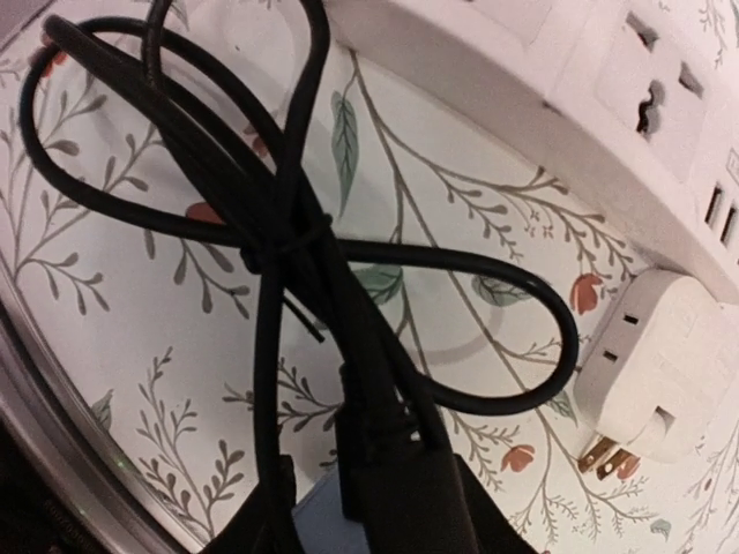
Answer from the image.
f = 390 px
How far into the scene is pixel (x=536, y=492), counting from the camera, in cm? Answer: 11.4 cm
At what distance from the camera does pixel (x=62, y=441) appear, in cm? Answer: 9.9 cm
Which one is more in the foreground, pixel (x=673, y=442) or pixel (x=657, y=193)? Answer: pixel (x=657, y=193)
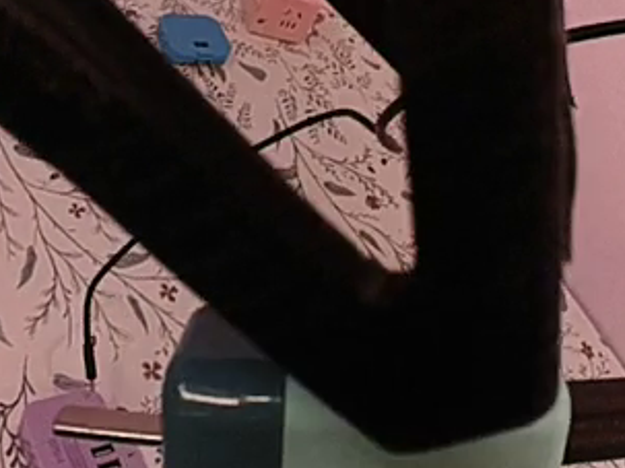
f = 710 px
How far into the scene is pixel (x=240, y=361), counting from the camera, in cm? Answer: 7.4 cm
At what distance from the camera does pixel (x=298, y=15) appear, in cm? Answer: 69.3 cm
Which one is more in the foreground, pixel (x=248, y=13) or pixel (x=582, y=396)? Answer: pixel (x=582, y=396)
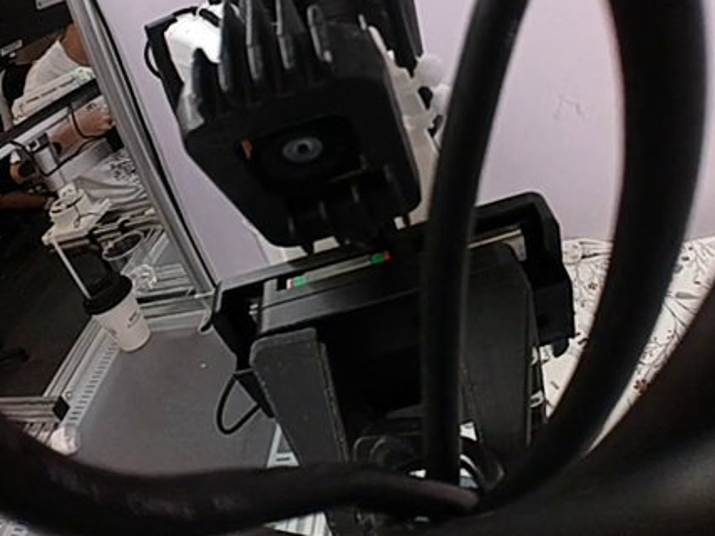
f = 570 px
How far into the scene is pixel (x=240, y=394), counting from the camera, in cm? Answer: 72.6 cm
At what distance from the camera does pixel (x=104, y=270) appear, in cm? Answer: 87.7 cm
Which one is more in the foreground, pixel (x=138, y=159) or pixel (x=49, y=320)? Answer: pixel (x=138, y=159)
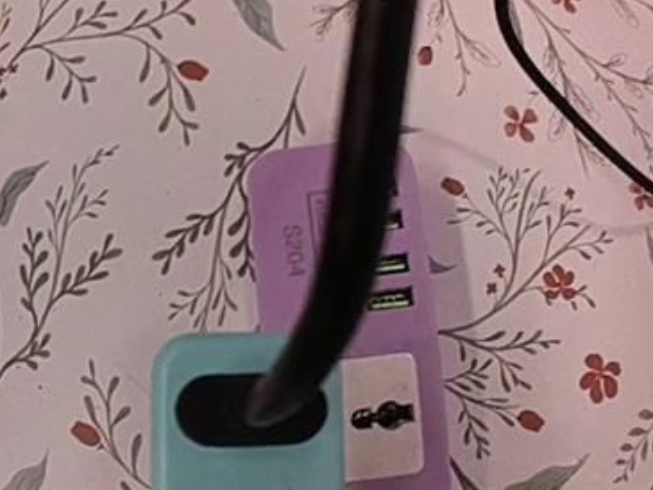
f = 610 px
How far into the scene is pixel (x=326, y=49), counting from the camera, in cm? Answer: 21.2 cm
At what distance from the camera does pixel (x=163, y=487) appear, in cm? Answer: 6.9 cm
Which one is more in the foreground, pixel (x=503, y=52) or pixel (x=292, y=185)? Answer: pixel (x=292, y=185)
